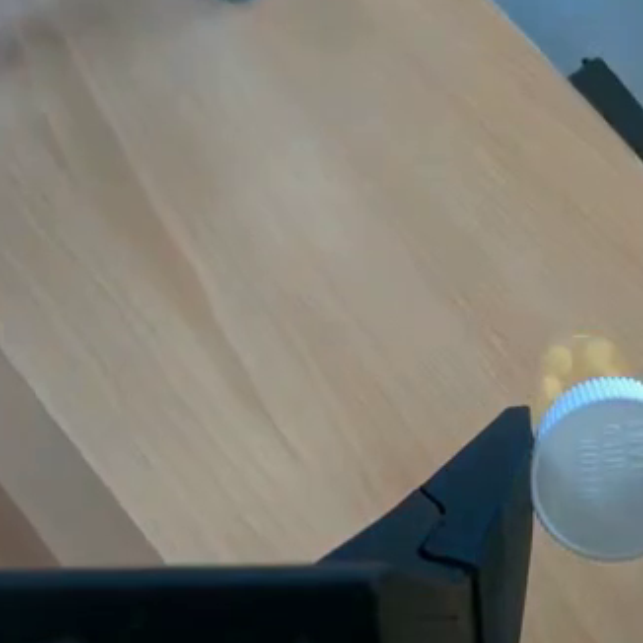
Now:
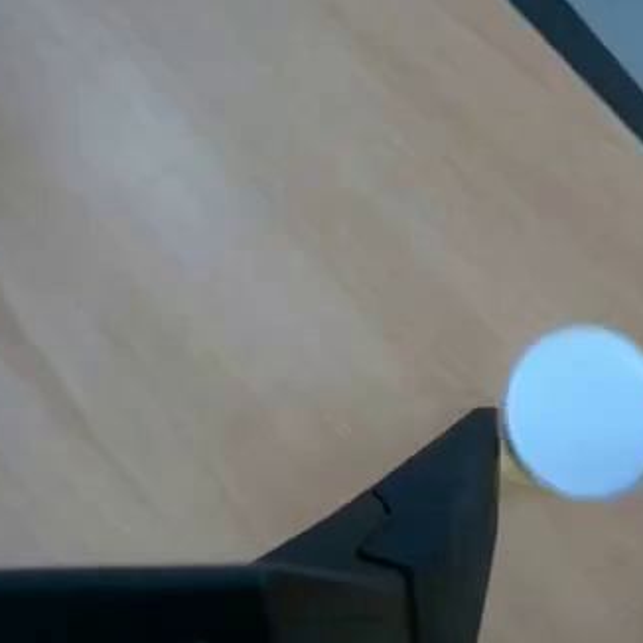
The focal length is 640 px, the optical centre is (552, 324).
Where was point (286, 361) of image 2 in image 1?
[408, 364]
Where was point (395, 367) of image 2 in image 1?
[489, 373]
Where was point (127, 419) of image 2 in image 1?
[290, 401]
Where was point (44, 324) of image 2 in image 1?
[236, 327]
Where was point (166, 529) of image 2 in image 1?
[312, 486]
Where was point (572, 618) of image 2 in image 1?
[619, 580]
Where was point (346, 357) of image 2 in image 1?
[453, 363]
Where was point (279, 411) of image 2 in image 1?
[400, 401]
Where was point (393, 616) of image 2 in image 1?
on the gripper
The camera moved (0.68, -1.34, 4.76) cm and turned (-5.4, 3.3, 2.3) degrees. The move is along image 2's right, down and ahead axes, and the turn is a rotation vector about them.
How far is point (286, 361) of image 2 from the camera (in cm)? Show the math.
Same point in image 1: (408, 364)
Lens distortion: small
Corrected for the turn = (408, 364) rotated by (5.4, -3.3, -2.3) degrees = (370, 310)
Shift in x = 370 - 286 = 84 px
Pixels from centre = 370 - 552 = -182 px
Depth = (focal length * move right - pixels from centre * move ahead) / shift = (640 * 0.68 - (-182) * 4.76) / 84 = (435.2 - (-866.32)) / 84 = 1301.52 / 84 = 15.5 cm
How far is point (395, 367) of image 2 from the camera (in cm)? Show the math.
Same point in image 1: (489, 373)
Lens distortion: small
Corrected for the turn = (489, 373) rotated by (5.4, -3.3, -2.3) degrees = (453, 316)
Shift in x = 453 - 395 = 58 px
Pixels from centre = 453 - 552 = -99 px
Depth = (focal length * move right - pixels from centre * move ahead) / shift = (640 * 0.68 - (-99) * 4.76) / 58 = (435.2 - (-471.24)) / 58 = 906.44 / 58 = 15.6 cm
